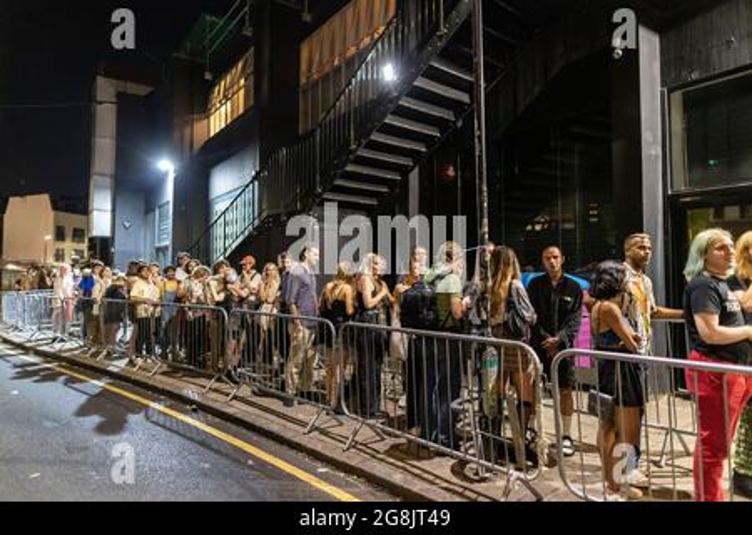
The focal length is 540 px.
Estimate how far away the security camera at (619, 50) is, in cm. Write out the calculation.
Endpoints: (618, 38), (618, 60)
Actual size ≈ 28.3 cm
Size in pixels = 60 - 38 = 22 px
Depth = focal length × actual size / size in pixels = 540 × 28.3 / 22 = 694.6 cm
